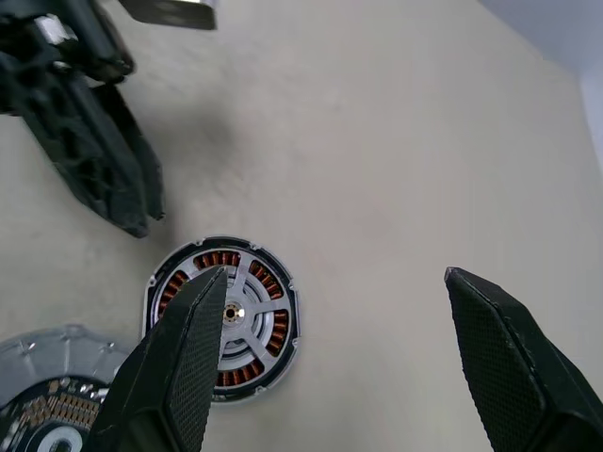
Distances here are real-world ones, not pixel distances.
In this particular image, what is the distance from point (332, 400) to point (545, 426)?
15.1cm

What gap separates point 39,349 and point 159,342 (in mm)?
104

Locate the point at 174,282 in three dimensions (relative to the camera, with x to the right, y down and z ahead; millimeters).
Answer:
(-57, 27, 174)

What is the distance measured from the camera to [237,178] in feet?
0.766

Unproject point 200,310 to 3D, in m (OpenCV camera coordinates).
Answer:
(-0.022, 0.019, 0.083)

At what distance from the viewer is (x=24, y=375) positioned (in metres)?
0.138

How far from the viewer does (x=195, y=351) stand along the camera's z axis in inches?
3.06

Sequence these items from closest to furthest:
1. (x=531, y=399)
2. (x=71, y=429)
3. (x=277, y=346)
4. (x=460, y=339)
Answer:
1. (x=531, y=399)
2. (x=460, y=339)
3. (x=71, y=429)
4. (x=277, y=346)

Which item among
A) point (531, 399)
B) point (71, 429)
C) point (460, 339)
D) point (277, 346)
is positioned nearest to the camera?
point (531, 399)

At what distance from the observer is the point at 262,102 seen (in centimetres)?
26.5

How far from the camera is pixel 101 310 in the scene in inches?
6.75

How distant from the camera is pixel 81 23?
0.421ft

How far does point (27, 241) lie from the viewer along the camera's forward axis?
16.6 centimetres

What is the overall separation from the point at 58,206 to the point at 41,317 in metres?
0.052

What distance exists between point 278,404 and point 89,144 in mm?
147

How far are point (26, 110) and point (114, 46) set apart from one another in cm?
3.9

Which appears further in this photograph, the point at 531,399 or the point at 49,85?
the point at 49,85

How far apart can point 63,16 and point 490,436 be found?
0.572 feet

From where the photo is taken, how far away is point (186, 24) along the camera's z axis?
0.168 meters

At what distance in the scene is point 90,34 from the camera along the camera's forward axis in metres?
0.130

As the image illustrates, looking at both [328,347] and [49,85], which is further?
[328,347]

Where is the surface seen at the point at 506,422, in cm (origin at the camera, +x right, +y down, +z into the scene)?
(4.2, 3.9, 7.3)

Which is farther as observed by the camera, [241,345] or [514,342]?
[241,345]
